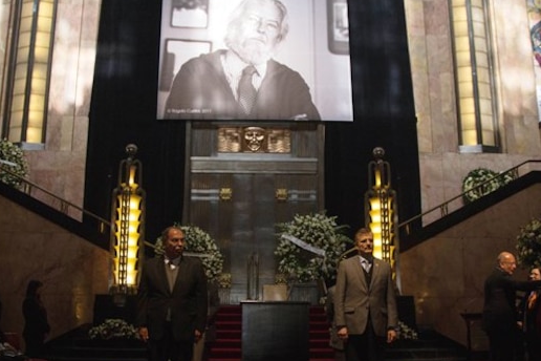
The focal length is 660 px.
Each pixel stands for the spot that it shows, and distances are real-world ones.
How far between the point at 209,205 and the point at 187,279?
10.9 m

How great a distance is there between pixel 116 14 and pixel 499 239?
35.6ft

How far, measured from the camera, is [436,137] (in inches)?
637

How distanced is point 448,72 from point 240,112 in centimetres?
538

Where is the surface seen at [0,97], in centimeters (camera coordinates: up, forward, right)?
(202, 1599, -656)

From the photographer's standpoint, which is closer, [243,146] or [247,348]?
[247,348]

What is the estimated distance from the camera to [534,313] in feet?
22.8

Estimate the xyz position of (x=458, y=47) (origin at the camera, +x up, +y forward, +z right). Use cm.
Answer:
(337, 1708, 479)

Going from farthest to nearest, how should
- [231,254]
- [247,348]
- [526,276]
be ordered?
[231,254]
[526,276]
[247,348]

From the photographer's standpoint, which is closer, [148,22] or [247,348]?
[247,348]

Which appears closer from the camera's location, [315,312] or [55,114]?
[315,312]

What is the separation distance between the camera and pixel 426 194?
616 inches

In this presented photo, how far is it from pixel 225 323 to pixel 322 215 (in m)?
3.43

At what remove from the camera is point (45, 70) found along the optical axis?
54.3ft

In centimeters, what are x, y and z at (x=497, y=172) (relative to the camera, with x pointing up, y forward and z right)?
(18, 1561, 533)

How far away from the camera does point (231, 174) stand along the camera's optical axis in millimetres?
16485

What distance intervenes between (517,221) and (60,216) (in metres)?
7.98

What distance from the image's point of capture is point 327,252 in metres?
12.1

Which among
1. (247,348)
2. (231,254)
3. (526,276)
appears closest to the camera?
(247,348)

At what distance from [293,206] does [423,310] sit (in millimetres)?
5366

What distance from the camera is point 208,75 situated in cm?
1582

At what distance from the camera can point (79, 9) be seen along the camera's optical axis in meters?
16.7

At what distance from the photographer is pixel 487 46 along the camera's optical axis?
17.1 m
